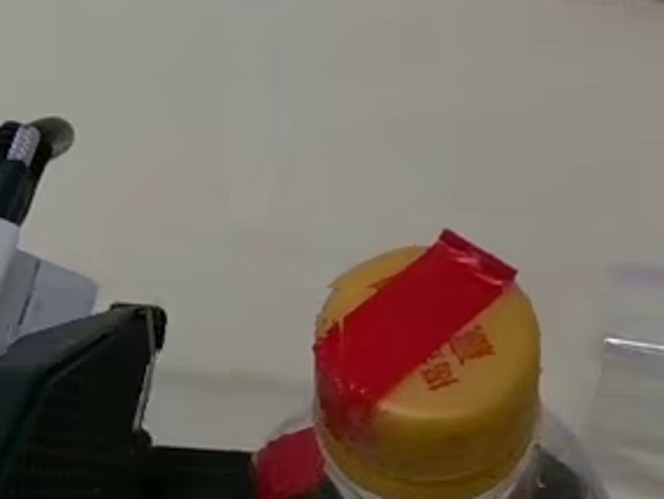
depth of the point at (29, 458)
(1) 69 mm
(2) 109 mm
(1)
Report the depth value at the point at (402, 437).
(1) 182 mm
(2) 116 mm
(2)
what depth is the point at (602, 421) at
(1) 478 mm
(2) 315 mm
(2)
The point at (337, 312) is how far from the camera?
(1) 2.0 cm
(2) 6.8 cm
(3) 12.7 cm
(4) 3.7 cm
(3)
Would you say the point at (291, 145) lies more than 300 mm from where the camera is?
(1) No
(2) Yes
(2)
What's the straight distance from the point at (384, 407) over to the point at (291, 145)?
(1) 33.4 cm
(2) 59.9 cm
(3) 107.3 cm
(1)
